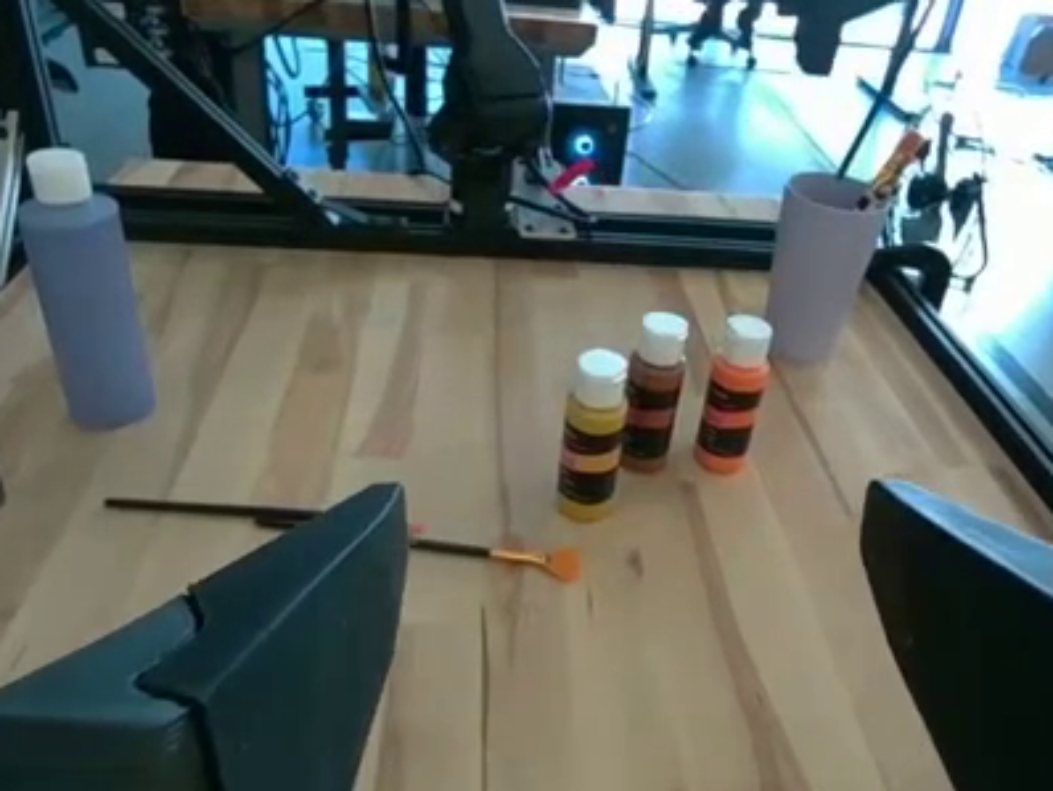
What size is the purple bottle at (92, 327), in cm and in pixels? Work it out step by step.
Real size ≈ 16.6 cm
Edges: (53, 150), (114, 426)
Size in pixels = sqrt((114 - 53)^2 + (426 - 150)^2) = 283 px
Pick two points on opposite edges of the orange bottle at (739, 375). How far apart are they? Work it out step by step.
Real size ≈ 10.2 cm
Edges: (720, 473), (752, 314)
Size in pixels = sqrt((752 - 720)^2 + (473 - 314)^2) = 162 px
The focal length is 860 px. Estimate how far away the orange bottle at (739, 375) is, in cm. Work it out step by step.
Depth = focal length * real size / size in pixels = 860 * 10.2 / 162 = 54.1 cm
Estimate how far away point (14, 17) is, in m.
0.626
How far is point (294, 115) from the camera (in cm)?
290.4
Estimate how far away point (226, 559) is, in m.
0.446
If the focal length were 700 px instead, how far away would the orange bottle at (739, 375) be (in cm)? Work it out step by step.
Depth = focal length * real size / size in pixels = 700 * 10.2 / 162 = 44.1 cm
